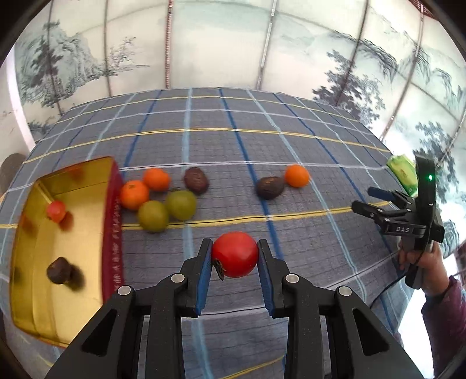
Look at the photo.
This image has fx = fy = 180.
- For a grab at the centre of this view, which way would the grab be too far relative to the gold-lined red tin box located at x=112, y=233, right or left?
(A) left (B) right
- B
- If this photo were rotated 360 degrees, which side would the gold-lined red tin box located at x=112, y=233 be on, right or left?
(A) right (B) left
- B
- If this photo were converted to a disparity image with closer points shown lighter, which would be lighter, the orange located at x=296, y=175 or the red tomato located at x=234, y=258?
(A) the red tomato (B) the orange
- A
